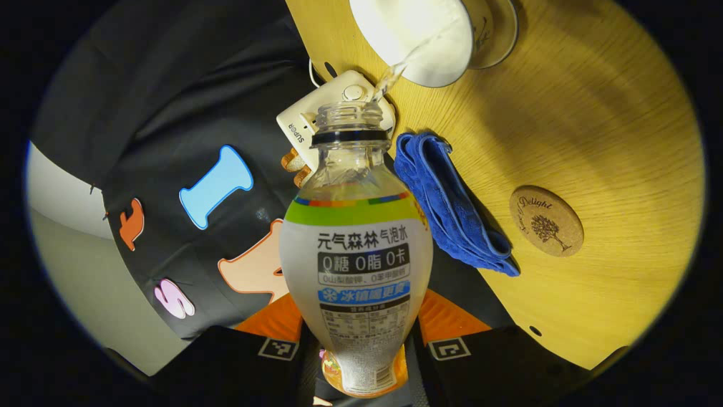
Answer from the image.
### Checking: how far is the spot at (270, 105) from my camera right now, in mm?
About 608 millimetres from the camera.

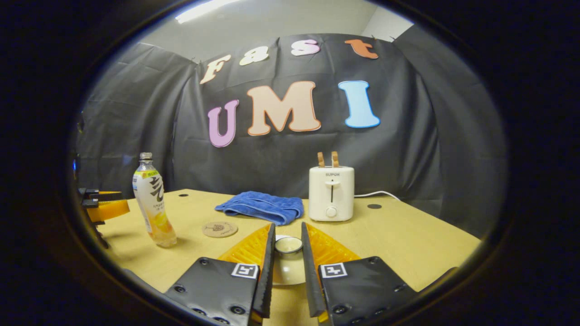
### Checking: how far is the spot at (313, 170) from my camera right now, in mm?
About 414 millimetres from the camera.

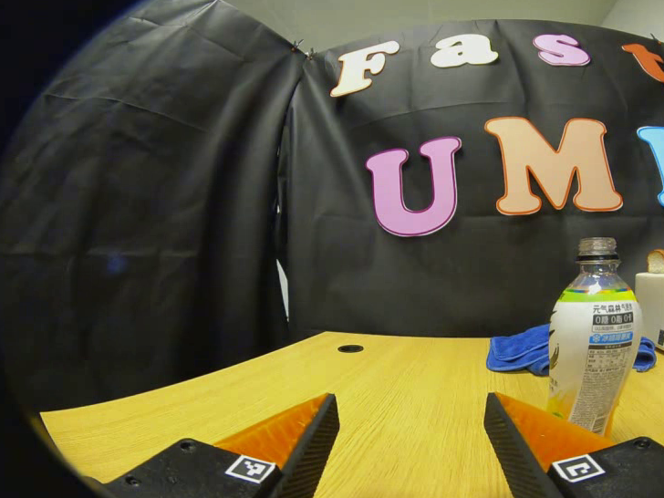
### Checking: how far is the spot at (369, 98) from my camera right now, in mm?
About 975 millimetres from the camera.

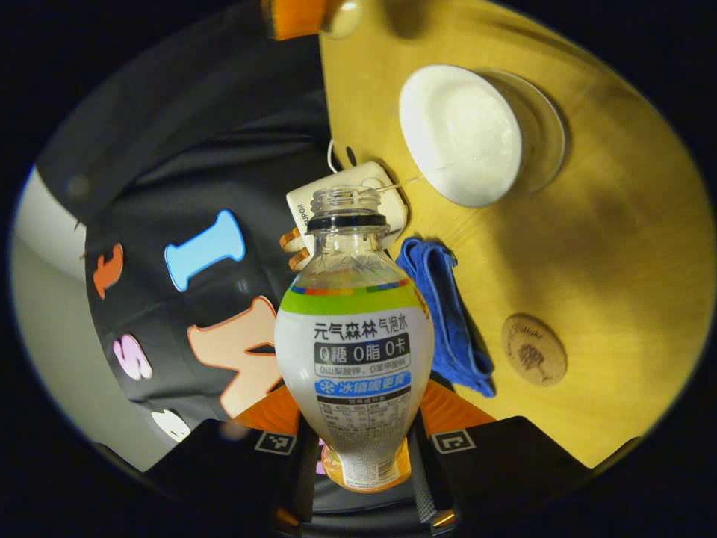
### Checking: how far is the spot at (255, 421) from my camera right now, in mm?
About 76 millimetres from the camera.

